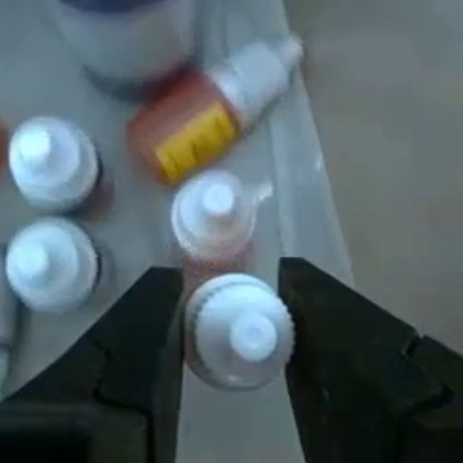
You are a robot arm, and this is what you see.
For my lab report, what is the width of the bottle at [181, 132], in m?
0.017 m

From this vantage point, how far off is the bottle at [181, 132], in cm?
14.5 cm

